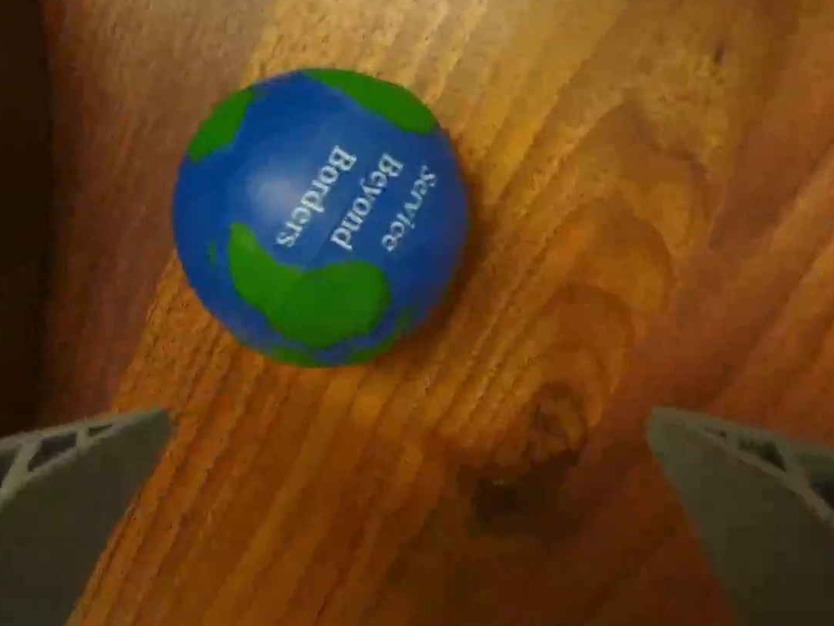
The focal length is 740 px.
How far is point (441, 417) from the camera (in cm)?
20.4
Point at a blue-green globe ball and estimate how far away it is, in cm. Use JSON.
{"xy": [320, 199], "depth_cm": 13.6}
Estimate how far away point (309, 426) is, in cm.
20.9
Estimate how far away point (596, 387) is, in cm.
19.7
